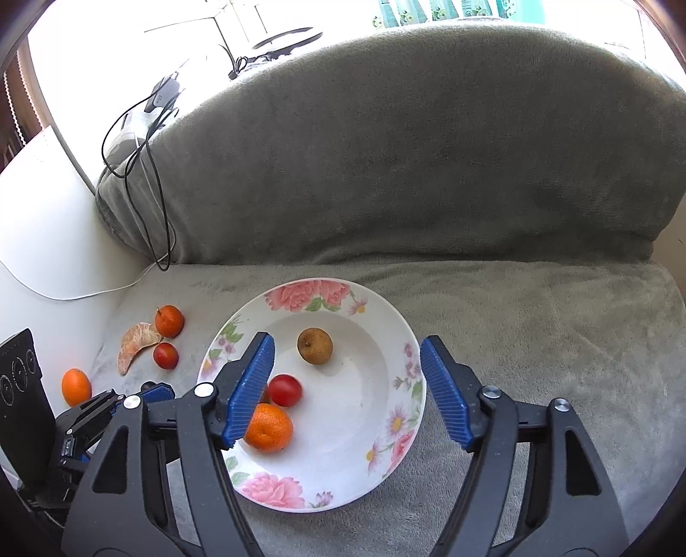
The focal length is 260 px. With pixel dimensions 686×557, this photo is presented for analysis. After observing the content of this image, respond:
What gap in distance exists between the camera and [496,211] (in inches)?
7.54

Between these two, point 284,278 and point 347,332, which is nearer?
point 347,332

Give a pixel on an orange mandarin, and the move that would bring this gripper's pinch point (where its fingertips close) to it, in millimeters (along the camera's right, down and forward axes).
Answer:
(269, 427), offset (-50, 66, 17)

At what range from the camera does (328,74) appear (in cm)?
14.3

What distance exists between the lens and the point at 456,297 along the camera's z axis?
0.200 m

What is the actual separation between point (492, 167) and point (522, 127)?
0.041 meters

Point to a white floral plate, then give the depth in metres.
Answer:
(398,342), 0.166 metres

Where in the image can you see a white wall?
(38, 239)

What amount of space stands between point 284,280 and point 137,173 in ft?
0.824

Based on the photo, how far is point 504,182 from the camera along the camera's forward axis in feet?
0.558

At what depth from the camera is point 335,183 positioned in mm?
216

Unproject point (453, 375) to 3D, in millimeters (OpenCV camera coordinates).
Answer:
(38, 36, 81)

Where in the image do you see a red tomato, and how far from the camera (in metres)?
(284, 390), 0.169 metres

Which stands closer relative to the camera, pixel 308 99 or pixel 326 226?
pixel 308 99

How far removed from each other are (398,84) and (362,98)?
2.8cm

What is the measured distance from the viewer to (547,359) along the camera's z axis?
0.141 metres

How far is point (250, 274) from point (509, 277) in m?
0.269

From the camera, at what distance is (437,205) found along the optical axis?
20.7 centimetres

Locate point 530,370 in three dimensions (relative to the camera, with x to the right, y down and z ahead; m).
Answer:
(0.130, 0.069, 0.142)

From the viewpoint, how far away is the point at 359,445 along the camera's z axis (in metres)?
0.141
